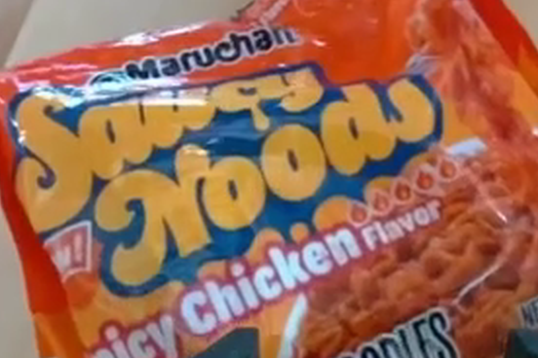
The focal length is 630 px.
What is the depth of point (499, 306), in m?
0.128
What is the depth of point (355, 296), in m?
0.124
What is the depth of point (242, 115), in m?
0.133
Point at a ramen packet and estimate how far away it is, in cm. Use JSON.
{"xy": [305, 170], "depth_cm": 12.9}
